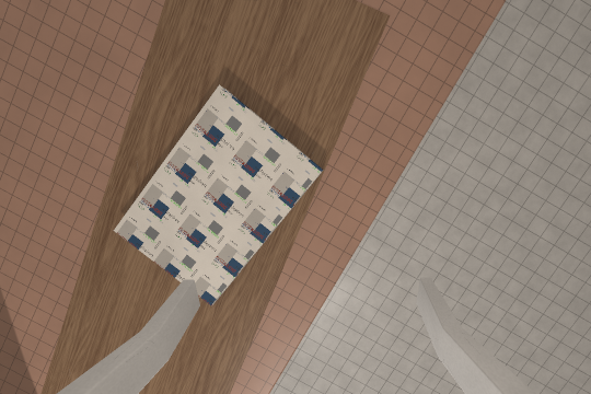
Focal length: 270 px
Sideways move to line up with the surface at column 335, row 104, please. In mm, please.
The side offset from the fingertips to the surface at column 335, row 104 works out to 17 millimeters right.
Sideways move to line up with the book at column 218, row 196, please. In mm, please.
The side offset from the fingertips to the book at column 218, row 196 works out to 110 millimeters left.
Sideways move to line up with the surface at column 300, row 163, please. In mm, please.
The side offset from the fingertips to the surface at column 300, row 163 works out to 20 millimeters left.
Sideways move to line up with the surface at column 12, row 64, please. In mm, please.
The side offset from the fingertips to the surface at column 12, row 64 works out to 335 millimeters left.
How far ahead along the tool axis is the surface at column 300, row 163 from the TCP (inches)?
Counting only the direction the gripper points, the surface at column 300, row 163 is ahead of the jaw tips by 7.0 inches.
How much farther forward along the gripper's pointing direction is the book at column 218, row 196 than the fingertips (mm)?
Measured along the approach axis, the fingertips are short of the book at column 218, row 196 by 172 millimeters.
